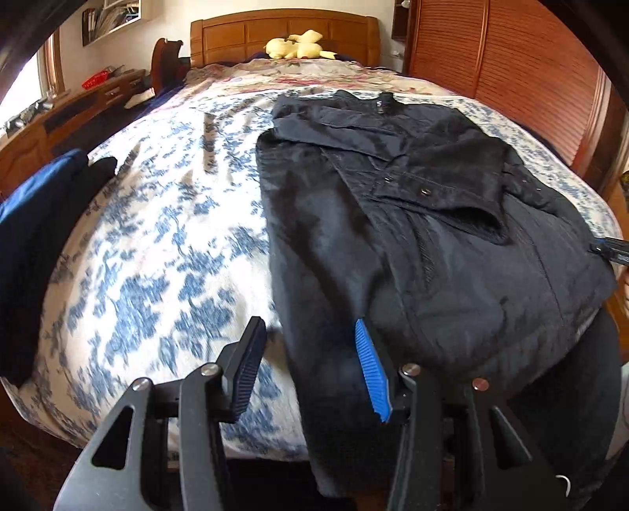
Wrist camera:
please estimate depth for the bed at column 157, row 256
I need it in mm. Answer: 162
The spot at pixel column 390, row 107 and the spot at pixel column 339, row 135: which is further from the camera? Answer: spot at pixel column 390, row 107
